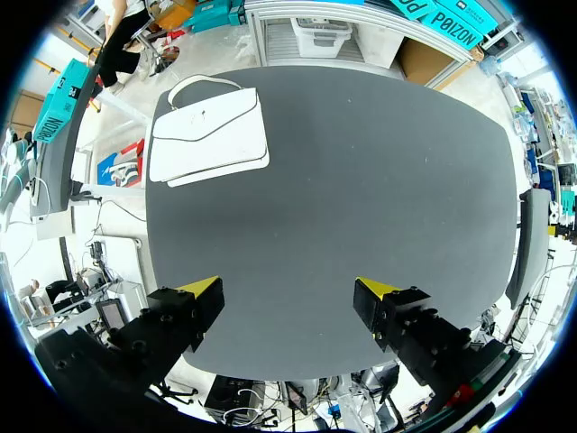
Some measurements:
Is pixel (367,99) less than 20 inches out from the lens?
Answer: Yes.
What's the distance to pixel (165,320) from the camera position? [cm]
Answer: Its depth is about 5.5 centimeters.
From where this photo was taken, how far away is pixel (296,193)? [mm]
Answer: Approximately 312 millimeters.
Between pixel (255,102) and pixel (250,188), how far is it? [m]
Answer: Roughly 0.141 meters in a straight line.
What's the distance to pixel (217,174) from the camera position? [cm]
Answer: I'd say 30.5 centimeters.
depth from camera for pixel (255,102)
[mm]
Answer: Its depth is about 247 millimeters.
